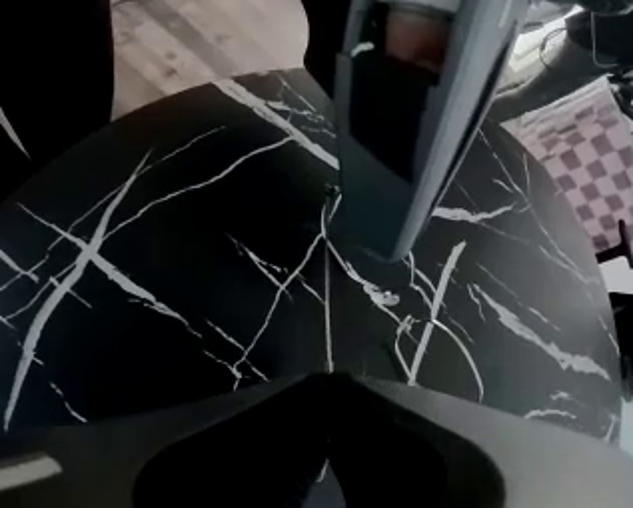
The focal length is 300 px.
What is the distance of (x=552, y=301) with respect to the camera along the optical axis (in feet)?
0.872

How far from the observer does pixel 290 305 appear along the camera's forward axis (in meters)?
0.145

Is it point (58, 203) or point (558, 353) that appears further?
point (558, 353)

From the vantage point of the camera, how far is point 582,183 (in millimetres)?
945

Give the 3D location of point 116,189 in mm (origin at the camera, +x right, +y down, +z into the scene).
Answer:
(-88, -27, 117)

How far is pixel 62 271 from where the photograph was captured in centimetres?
10.3

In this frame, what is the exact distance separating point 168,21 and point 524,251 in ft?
4.010

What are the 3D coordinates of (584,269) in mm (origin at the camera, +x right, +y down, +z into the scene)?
(374, 29, 330)

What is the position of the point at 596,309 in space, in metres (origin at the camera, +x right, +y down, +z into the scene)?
(0.405, 0.090, 0.333)

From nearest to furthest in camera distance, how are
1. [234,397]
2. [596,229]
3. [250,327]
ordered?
[234,397]
[250,327]
[596,229]

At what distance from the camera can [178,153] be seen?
131mm

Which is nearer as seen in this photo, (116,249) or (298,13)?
(116,249)

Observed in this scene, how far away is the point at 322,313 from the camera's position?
0.498ft

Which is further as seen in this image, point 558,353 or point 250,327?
point 558,353

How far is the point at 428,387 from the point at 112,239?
0.188 meters

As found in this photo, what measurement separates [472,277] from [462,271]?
12mm

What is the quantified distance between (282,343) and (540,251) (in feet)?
0.952

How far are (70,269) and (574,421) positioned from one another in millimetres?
466

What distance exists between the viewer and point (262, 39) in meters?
0.968

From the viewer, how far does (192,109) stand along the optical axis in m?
0.137

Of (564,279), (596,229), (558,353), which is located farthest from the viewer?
(596,229)

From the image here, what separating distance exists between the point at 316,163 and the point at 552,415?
32.9cm

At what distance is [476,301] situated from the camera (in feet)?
0.680
